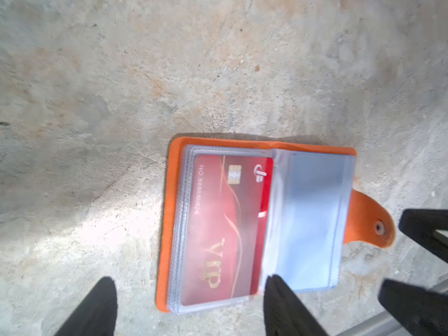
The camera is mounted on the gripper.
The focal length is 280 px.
Along the line the hand is pointing, how far ahead of the fingertips does the red VIP credit card at (227,224) lie? [centimetres]
7
Figure out whether the red VIP credit card at (227,224) lies left or right of the hand.
right
